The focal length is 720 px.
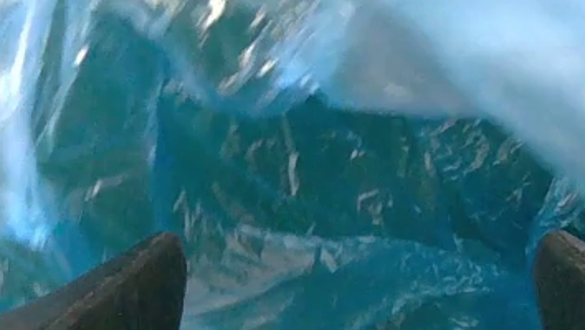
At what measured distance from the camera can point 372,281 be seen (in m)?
0.186

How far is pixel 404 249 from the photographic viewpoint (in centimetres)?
18.6

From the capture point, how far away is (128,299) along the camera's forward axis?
0.119 metres

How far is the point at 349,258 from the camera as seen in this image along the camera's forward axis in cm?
18.8

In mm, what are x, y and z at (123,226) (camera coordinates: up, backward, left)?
(-17, -206, 47)

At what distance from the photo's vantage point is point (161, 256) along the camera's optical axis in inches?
5.44

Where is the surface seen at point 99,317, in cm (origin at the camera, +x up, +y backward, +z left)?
(-2.2, -10.7, 2.8)

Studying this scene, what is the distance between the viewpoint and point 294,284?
190 millimetres

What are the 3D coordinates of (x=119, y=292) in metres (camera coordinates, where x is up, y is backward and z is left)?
(-0.020, -0.115, 0.027)

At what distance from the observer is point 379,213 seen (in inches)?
7.41

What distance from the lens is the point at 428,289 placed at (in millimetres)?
183

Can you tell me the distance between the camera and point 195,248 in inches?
7.70
